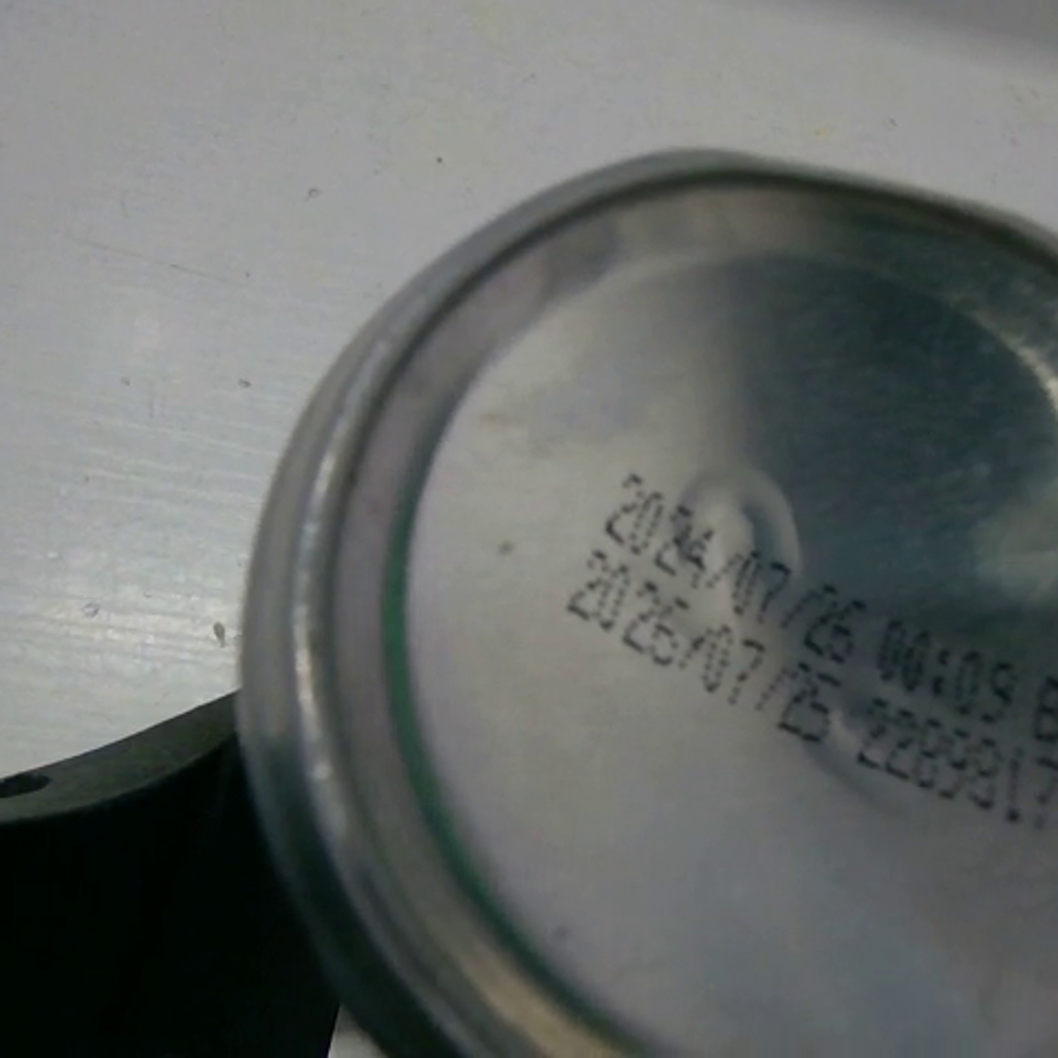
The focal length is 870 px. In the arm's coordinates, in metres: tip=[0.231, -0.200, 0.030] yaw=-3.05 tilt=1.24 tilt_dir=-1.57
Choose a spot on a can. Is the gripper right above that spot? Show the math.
Can: pixel (660, 732)
Going straight down, the gripper lands at: (587, 663)
Offset right in the image: about 0.015 m
Offset up in the image: about -0.013 m
Image right, in the arm's axes = (cos(yaw), sin(yaw)) = (cos(-3.05), sin(-3.05)) = (-0.996, -0.091)
Image up, in the arm's axes = (-sin(yaw), cos(yaw)) = (0.091, -0.996)
Move = offset right * image right + offset up * image up = 0.015 * (-0.996, -0.091) + (-0.013) * (0.091, -0.996) = (-0.016, 0.012) m
New position = tip + move = (0.231, -0.200) + (-0.016, 0.012) = (0.215, -0.188) m
Length of the move = sqrt((-0.016)^2 + 0.012^2) = 0.02000 m
Lined up (within 0.02 m)? 0.02000 >= 0.02, so no
